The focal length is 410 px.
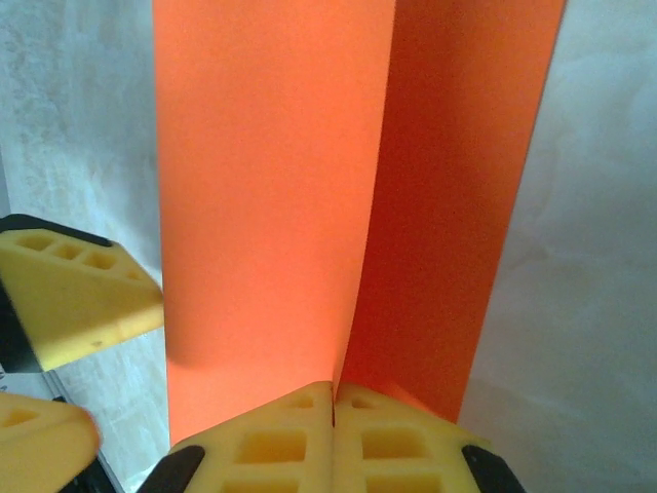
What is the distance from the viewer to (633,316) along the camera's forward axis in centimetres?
6.4

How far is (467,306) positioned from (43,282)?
0.14 m

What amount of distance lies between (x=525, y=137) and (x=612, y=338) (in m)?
0.04

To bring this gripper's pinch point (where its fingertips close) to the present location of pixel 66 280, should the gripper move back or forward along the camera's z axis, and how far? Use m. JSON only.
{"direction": "forward", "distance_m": 0.049}

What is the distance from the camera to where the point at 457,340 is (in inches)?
3.39

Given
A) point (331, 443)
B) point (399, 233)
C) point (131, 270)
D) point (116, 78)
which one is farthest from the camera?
point (116, 78)

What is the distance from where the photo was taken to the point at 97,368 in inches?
12.86

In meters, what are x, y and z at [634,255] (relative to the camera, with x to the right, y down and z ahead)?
(0.048, 0.001, 0.063)

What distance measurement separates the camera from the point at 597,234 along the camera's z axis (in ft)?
0.22

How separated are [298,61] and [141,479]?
30.8cm

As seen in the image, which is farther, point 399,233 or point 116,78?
point 116,78

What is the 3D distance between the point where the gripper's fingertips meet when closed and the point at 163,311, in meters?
0.08

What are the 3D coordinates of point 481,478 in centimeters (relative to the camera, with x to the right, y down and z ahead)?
(2.2, 3.2, 5.6)

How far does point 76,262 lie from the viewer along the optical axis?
0.15m

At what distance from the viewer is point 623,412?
2.66 inches

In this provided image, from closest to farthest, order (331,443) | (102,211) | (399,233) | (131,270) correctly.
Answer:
(331,443)
(399,233)
(131,270)
(102,211)

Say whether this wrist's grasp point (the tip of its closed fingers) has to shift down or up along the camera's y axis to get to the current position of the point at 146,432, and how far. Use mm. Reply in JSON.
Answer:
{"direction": "down", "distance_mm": 83}

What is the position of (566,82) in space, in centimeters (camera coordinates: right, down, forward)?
(3.9, -2.8, 6.6)

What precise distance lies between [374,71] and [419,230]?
0.04 m

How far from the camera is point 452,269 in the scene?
3.29 inches

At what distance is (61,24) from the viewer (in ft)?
0.81

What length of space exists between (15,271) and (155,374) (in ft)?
0.35

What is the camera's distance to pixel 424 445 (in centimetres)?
6.6

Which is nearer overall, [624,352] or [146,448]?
[624,352]

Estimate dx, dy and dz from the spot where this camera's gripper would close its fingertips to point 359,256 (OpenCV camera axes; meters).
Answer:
(0.007, -0.034, 0.003)

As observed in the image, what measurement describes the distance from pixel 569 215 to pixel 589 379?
2.9 cm

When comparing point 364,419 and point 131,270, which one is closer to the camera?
point 364,419
